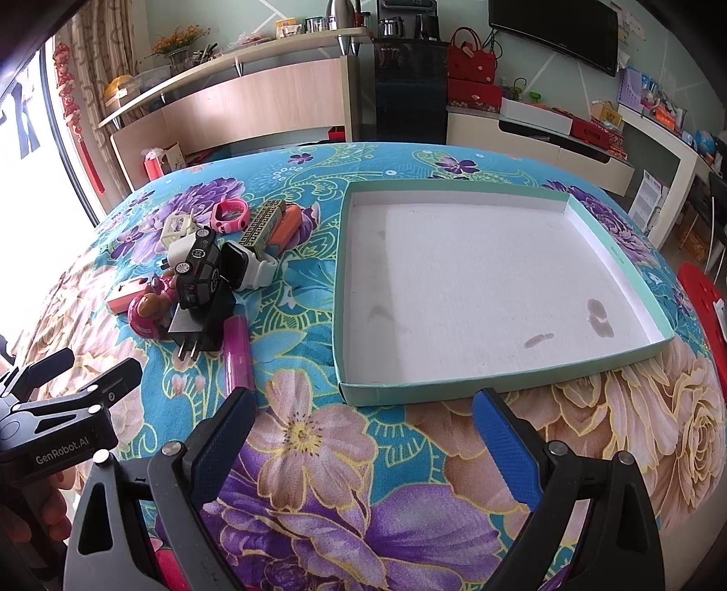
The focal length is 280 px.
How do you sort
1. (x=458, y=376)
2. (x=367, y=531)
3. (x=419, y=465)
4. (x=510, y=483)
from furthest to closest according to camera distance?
(x=458, y=376), (x=419, y=465), (x=367, y=531), (x=510, y=483)

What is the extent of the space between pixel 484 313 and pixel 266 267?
0.557 feet

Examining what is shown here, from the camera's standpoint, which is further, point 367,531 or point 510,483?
point 367,531

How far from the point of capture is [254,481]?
0.130 m

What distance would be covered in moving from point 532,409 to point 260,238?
0.808ft

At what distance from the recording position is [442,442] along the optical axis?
0.466ft

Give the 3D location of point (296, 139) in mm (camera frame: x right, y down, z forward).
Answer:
(-409, -1066, 1446)

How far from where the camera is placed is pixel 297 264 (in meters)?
0.246

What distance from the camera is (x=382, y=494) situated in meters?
0.125

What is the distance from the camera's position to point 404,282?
21.8 centimetres

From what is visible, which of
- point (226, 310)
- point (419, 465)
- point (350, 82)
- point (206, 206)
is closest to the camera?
point (419, 465)

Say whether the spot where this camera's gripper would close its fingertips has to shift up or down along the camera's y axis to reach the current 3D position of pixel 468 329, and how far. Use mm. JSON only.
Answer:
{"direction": "up", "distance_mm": 24}

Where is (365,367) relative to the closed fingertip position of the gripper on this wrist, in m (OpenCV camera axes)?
(0.001, -0.002, 0.046)

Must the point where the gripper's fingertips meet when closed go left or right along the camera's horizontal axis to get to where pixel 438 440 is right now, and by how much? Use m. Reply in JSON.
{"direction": "right", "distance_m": 0.042}

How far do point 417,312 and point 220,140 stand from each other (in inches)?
68.55

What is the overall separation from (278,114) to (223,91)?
0.381 meters

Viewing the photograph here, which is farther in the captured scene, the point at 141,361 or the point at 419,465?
the point at 141,361

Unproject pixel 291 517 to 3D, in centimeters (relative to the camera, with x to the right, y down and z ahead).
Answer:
(-3.8, 11.1, 11.8)

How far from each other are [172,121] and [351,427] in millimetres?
1960

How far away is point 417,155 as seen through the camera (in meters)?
0.382

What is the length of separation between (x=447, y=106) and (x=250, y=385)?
1499 millimetres

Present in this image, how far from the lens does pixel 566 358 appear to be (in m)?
0.163

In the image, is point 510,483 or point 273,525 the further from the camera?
point 273,525

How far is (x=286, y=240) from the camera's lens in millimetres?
260

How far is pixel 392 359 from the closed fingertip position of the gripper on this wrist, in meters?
0.052

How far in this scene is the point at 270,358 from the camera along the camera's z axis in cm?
18.2

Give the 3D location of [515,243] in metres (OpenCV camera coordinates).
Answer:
(0.154, -0.069, 0.245)
